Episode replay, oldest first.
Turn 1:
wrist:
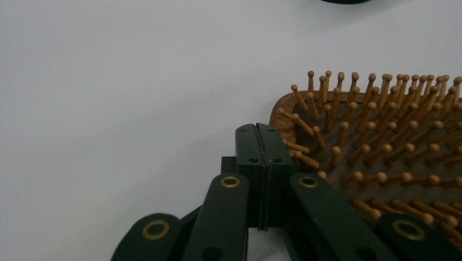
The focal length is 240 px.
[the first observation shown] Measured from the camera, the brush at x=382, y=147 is 3.5 inches away.
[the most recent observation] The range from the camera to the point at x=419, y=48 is 7.1 inches.
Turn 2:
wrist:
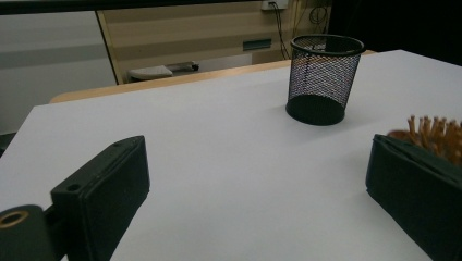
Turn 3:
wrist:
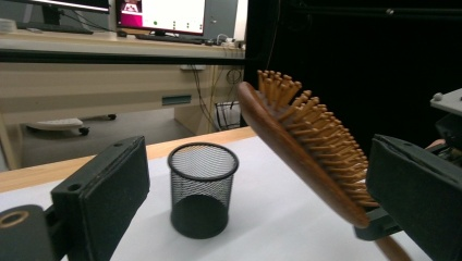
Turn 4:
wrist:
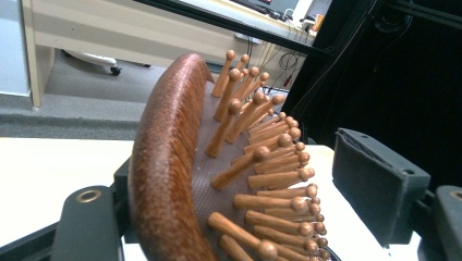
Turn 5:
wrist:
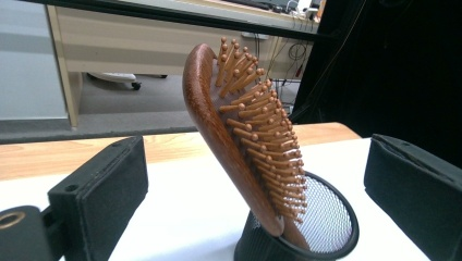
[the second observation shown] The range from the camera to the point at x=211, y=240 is 7.2 inches.
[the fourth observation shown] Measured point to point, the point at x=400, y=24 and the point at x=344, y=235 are 48.6 inches apart.
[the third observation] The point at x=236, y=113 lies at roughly 90.0 inches from the camera.
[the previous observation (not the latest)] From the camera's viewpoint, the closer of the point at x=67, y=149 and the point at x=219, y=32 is the point at x=67, y=149.
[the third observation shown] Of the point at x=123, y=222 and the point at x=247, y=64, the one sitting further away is the point at x=247, y=64.
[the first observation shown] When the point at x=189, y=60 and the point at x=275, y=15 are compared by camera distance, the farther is the point at x=275, y=15.
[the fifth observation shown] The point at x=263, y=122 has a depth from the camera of 4.8 inches.
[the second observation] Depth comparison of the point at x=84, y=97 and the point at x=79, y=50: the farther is the point at x=79, y=50.
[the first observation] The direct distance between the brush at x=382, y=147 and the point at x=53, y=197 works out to 5.8 inches.
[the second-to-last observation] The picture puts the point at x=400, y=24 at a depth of 44.8 inches.
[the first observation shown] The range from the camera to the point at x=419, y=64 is 6.7 inches.
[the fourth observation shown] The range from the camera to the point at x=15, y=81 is 41.5 inches.
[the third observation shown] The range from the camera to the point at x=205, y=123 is 73.6 inches.
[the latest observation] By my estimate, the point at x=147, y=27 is 46.5 inches from the camera.
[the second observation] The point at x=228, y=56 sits 61.9 inches from the camera.
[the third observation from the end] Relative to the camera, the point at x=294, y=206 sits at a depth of 15.3 inches.
